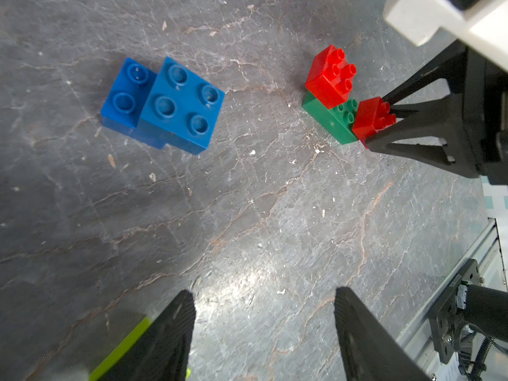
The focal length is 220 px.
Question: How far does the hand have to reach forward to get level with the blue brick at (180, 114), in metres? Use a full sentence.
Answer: The fingertips would draw even with the blue brick at (180, 114) after a forward move of 0.044 metres.

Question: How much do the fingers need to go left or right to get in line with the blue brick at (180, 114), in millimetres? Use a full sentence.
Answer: Compared with the fingertips, the blue brick at (180, 114) sits off to the side by 38 millimetres left.

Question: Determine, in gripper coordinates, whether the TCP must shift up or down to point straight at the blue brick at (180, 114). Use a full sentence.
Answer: In gripper coordinates, the vertical direction toward the blue brick at (180, 114) is up.

